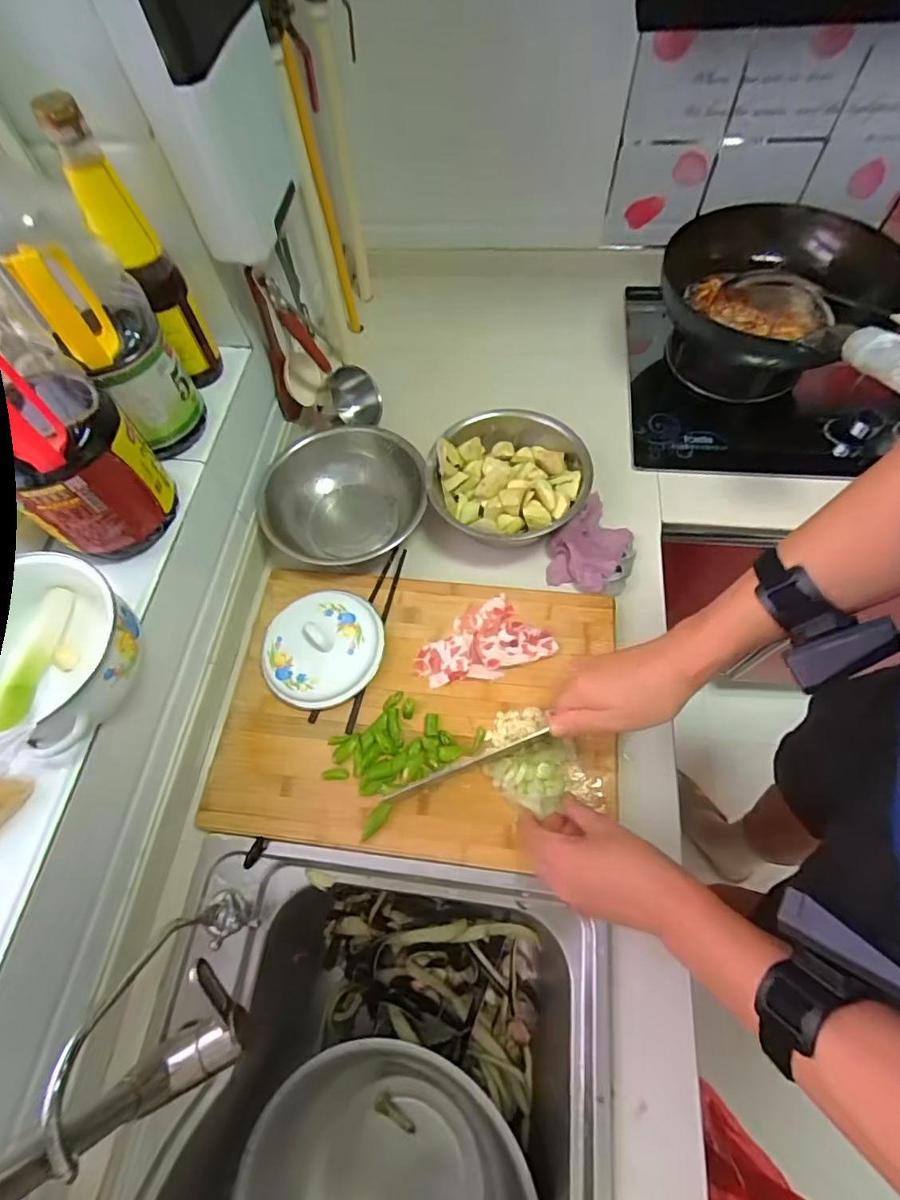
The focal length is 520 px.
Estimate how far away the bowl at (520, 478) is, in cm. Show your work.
Edge pixels: (426, 476), (594, 476)
Physical size ≈ 23.1 cm
Size in the image = 594 − 426 = 168 px
Depth = focal length × physical size ÷ size in the image = 520 × 23.1 ÷ 168 = 71.5 cm
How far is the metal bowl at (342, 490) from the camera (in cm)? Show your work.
Edge pixels: (258, 498), (427, 498)
Physical size ≈ 23.9 cm
Size in the image = 427 − 258 = 169 px
Depth = focal length × physical size ÷ size in the image = 520 × 23.9 ÷ 169 = 73.5 cm
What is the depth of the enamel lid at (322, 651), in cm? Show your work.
Edge pixels: (261, 651), (383, 651)
Physical size ≈ 14.8 cm
Size in the image = 383 − 261 = 122 px
Depth = focal length × physical size ÷ size in the image = 520 × 14.8 ÷ 122 = 63.1 cm
